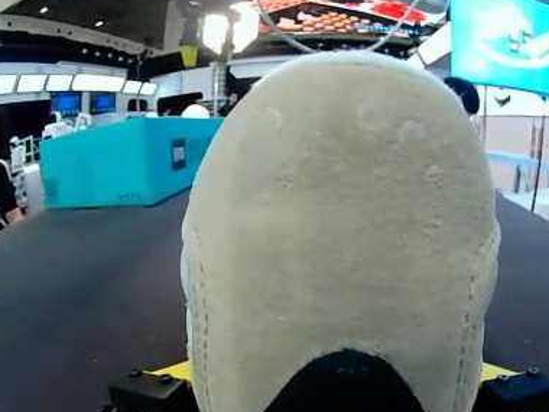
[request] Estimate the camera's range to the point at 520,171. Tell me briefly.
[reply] 211.8 centimeters from the camera.
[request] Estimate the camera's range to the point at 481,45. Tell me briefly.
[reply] 119.2 centimeters from the camera.
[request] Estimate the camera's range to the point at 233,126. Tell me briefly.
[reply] 5.9 centimeters from the camera.
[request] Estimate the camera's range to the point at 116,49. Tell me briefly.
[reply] 532.5 centimeters from the camera.
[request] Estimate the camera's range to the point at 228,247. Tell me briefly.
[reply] 5.7 centimeters from the camera.
